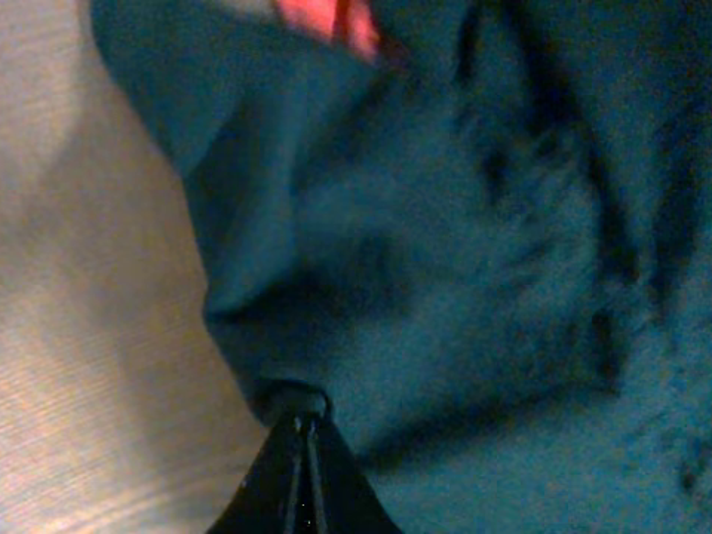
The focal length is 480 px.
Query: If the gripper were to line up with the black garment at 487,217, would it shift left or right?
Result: right
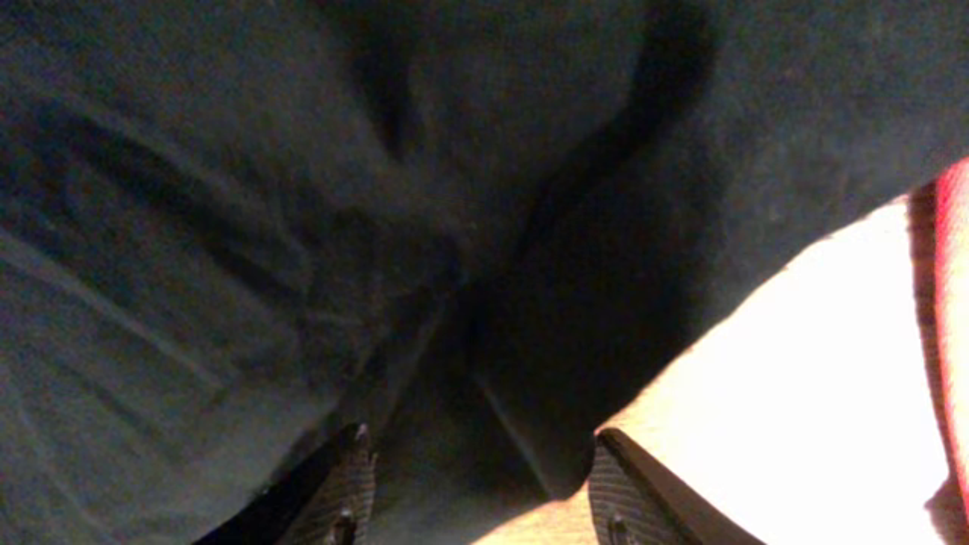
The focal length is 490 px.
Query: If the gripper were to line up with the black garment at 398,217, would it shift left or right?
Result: left
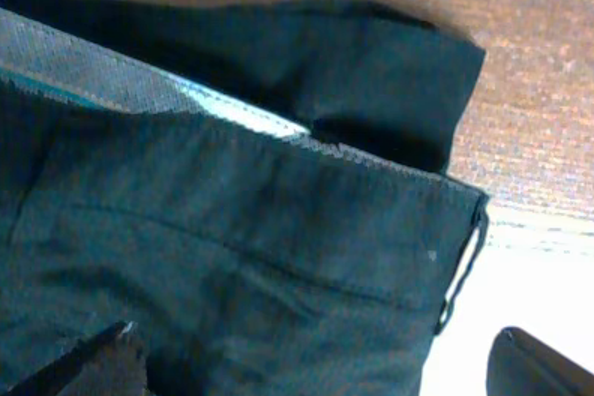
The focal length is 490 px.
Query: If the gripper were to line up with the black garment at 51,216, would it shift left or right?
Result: left
